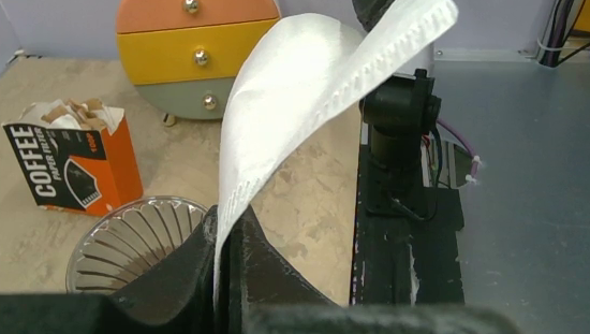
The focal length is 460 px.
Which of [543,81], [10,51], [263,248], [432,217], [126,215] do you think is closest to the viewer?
[263,248]

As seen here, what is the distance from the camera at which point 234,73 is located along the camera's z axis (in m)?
0.639

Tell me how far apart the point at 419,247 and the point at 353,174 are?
13.9 centimetres

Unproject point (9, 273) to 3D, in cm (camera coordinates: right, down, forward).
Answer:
(-34.4, 12.8, 53.3)

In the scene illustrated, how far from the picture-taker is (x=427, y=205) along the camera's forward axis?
57.5 cm

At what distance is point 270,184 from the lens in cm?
62.4

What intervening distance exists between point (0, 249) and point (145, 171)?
8.14 inches

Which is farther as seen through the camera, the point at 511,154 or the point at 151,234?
the point at 511,154

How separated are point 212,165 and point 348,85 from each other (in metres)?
0.574

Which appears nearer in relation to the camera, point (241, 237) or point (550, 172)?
point (241, 237)

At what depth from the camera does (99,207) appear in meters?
0.577

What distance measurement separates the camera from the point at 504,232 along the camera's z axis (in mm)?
549

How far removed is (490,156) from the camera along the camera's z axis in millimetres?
636

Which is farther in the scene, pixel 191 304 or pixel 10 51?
pixel 10 51

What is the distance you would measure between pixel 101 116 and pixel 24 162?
4.80 inches

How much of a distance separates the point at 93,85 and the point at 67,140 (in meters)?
0.332

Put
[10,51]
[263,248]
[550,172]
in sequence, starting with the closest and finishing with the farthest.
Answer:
[263,248], [550,172], [10,51]

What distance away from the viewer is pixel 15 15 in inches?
35.45

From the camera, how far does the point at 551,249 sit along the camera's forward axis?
530 mm

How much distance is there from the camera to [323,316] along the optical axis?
0.116ft

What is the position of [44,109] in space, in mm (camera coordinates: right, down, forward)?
(-315, -72, 550)

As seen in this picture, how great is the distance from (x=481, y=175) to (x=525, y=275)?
0.145 metres

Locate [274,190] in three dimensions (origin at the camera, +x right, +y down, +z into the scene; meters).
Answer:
(-0.029, 0.031, 0.616)
